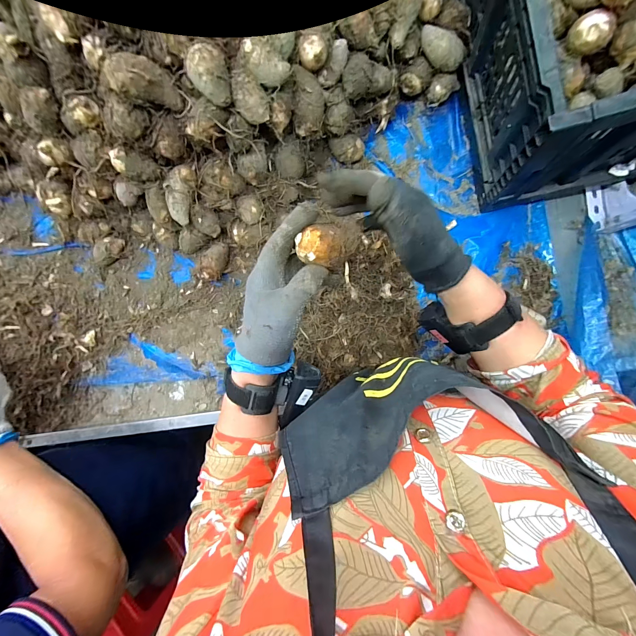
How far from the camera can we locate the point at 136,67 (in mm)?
319

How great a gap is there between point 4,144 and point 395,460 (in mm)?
734

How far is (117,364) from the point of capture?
0.526 meters

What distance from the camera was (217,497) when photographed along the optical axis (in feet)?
1.007

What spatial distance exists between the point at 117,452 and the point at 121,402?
0.083 m

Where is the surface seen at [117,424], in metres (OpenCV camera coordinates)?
(-0.337, 0.180, 0.500)

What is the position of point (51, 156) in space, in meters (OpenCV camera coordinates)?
(-0.356, -0.216, 0.396)

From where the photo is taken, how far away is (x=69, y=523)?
0.327m

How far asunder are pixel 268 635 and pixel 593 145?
0.530 meters

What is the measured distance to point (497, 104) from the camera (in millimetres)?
404

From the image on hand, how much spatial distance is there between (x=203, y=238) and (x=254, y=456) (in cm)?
34.7

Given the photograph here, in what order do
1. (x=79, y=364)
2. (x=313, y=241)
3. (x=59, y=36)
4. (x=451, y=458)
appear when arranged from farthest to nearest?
(x=79, y=364)
(x=59, y=36)
(x=313, y=241)
(x=451, y=458)

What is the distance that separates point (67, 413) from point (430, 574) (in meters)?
0.620

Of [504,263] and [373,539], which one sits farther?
[504,263]

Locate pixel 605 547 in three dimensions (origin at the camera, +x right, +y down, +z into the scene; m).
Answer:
(0.148, 0.118, 0.153)

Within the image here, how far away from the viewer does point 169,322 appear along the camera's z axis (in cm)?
51.5

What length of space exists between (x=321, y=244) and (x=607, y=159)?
0.433 m

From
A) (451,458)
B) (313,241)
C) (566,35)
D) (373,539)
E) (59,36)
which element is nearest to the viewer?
(373,539)

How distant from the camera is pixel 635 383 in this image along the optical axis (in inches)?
19.70

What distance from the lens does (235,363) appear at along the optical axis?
28.8cm

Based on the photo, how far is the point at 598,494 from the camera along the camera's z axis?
0.178 m

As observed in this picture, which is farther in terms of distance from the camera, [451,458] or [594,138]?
[594,138]

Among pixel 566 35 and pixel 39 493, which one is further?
pixel 566 35
